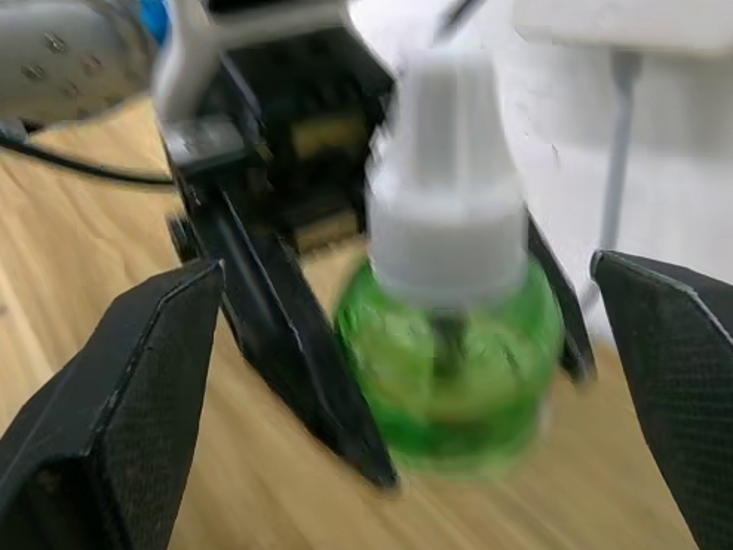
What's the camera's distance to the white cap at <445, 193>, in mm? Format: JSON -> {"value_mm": 92}
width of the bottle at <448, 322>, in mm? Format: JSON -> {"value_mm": 37}
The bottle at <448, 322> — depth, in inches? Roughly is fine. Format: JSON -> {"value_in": 4}
